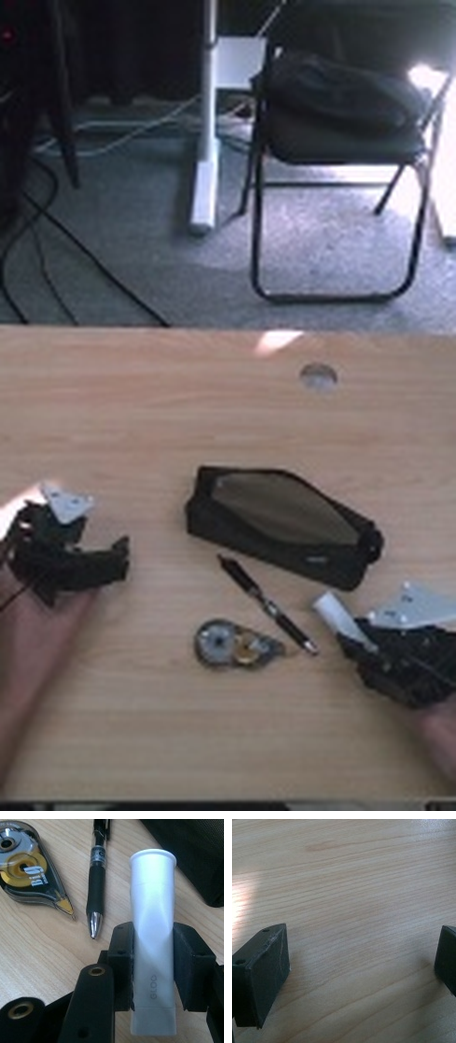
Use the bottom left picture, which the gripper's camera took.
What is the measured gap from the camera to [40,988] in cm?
12.3

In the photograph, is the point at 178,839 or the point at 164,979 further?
the point at 178,839

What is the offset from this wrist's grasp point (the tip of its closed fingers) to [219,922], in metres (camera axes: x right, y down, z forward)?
(0.053, -0.012, 0.020)

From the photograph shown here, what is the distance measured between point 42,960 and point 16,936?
0.084 feet

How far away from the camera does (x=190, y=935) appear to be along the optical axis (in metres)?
0.08

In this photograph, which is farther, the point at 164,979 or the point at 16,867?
the point at 16,867

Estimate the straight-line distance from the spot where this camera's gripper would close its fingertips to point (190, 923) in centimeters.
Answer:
4.1

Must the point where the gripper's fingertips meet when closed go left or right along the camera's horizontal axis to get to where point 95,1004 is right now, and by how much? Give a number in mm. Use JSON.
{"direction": "left", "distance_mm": 25}

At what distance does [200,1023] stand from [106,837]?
0.15 m

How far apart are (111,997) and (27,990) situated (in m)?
0.08

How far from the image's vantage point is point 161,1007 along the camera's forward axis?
8.6cm

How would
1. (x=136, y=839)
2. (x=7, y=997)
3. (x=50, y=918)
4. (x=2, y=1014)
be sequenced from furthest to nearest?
1. (x=136, y=839)
2. (x=50, y=918)
3. (x=7, y=997)
4. (x=2, y=1014)

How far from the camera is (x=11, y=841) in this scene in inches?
6.17

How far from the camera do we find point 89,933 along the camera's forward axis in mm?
135

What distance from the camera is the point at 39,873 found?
5.61 inches

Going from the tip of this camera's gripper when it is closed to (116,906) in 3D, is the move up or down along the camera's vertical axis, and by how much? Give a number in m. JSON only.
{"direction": "up", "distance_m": 0.024}

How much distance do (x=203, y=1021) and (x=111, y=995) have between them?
0.242 feet

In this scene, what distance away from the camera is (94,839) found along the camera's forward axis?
0.523 ft

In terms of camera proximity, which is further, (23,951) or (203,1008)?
(23,951)

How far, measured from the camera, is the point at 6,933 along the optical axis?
0.459 feet

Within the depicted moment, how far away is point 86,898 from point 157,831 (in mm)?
78

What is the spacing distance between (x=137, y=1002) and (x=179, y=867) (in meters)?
0.10

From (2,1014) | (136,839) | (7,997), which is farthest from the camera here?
(136,839)

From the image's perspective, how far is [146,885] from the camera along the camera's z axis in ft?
0.31

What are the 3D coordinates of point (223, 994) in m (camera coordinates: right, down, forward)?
(0.034, 0.020, 0.059)

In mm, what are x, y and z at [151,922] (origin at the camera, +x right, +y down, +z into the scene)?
(18, -4, 93)

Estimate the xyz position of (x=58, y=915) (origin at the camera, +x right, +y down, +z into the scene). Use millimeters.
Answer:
(-36, -11, 143)
